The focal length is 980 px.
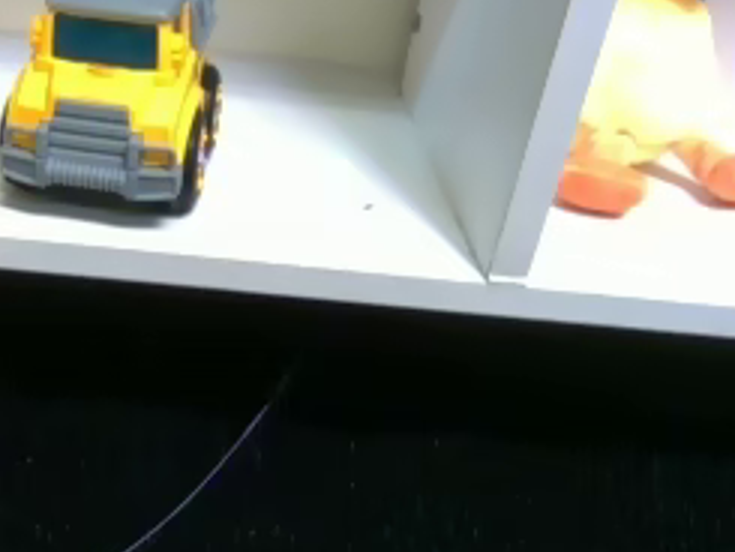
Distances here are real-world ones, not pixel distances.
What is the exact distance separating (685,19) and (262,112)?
155 millimetres

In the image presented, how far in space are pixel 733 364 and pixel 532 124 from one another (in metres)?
0.249

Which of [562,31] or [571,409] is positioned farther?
[571,409]

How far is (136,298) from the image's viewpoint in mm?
439

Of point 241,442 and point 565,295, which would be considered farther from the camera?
point 241,442

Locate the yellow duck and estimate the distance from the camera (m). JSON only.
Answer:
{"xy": [655, 70], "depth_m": 0.372}

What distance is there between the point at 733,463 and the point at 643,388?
2.00 inches

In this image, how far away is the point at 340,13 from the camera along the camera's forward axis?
46.4 centimetres

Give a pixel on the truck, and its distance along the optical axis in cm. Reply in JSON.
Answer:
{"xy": [112, 70], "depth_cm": 28.7}

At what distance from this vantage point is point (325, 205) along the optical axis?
339 millimetres

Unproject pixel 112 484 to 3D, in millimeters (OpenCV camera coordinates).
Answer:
(-90, 74, 330)

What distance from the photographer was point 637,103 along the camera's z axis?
1.212 feet

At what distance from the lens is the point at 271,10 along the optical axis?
0.459 meters

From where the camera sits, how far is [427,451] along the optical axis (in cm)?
38.6

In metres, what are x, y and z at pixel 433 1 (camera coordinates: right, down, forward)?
(0.024, -0.111, 0.424)

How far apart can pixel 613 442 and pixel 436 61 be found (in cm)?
16.9

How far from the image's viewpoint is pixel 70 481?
1.074ft

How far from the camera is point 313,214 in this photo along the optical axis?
33.0 cm

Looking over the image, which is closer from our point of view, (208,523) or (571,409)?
(208,523)
